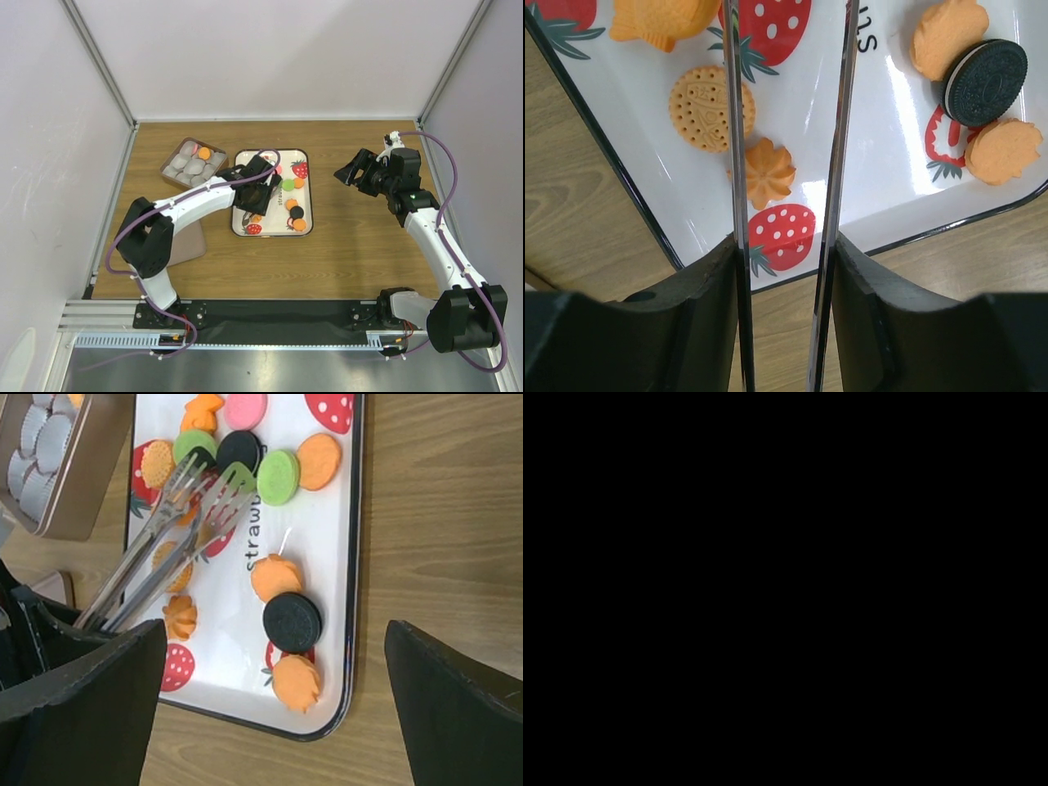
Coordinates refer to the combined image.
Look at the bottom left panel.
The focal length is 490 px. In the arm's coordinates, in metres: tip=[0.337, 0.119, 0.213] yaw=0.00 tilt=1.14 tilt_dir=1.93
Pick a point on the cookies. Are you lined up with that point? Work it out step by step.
Cookies: at (278, 478)
Going straight down, the gripper lands at: (468, 611)
Offset right in the image ≈ -0.138 m
Offset up in the image ≈ 0.107 m
Image right, in the arm's axes = (cos(yaw), sin(yaw)) = (cos(0.00), sin(0.00)) = (1.000, 0.000)
Image up, in the arm's axes = (-sin(yaw), cos(yaw)) = (0.000, 1.000)
Move = offset right * image right + offset up * image up = -0.138 * (1.000, 0.000) + 0.107 * (0.000, 1.000) = (-0.138, 0.107) m
Target = tip + move = (0.337, 0.119) + (-0.138, 0.107) = (0.199, 0.226) m
Length of the move = sqrt((-0.138)^2 + 0.107^2) = 0.175 m
Lined up (within 0.02 m)? 0.175 >= 0.02, so no
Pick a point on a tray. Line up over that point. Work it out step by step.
Tray: at (339, 538)
Going straight down, the gripper lands at: (468, 611)
Offset right in the image ≈ -0.087 m
Offset up in the image ≈ 0.054 m
Image right, in the arm's axes = (cos(yaw), sin(yaw)) = (cos(0.00), sin(0.00)) = (1.000, 0.000)
Image up, in the arm's axes = (-sin(yaw), cos(yaw)) = (0.000, 1.000)
Move = offset right * image right + offset up * image up = -0.087 * (1.000, 0.000) + 0.054 * (0.000, 1.000) = (-0.087, 0.054) m
Target = tip + move = (0.337, 0.119) + (-0.087, 0.054) = (0.250, 0.173) m
Length of the move = sqrt((-0.087)^2 + 0.054^2) = 0.102 m
Lined up before the move (within 0.02 m)? 0.102 >= 0.02, so no
